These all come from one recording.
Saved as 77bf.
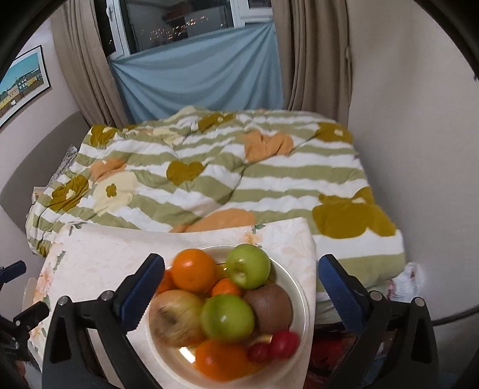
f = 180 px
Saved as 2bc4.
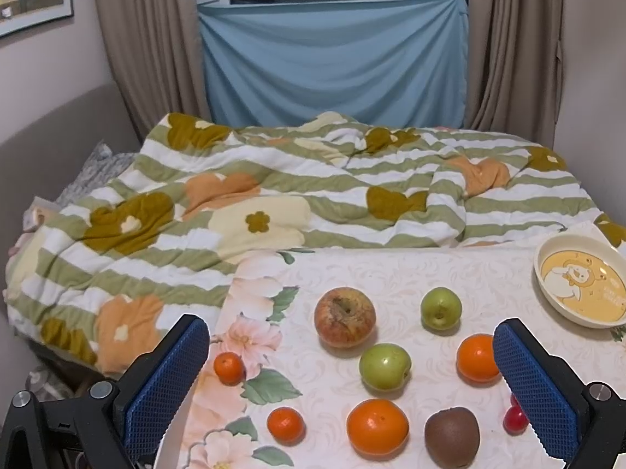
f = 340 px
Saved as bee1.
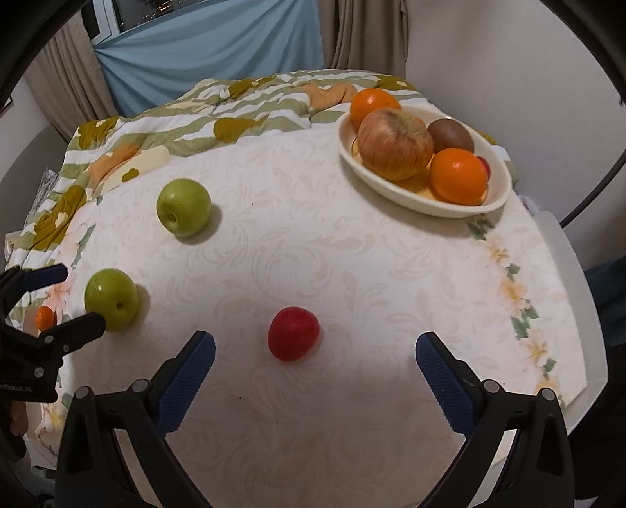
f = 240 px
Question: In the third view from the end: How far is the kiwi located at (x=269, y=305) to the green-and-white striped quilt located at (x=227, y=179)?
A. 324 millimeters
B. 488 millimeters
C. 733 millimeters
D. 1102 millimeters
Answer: B. 488 millimeters

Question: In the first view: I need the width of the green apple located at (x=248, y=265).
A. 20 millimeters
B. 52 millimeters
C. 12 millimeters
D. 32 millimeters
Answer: B. 52 millimeters

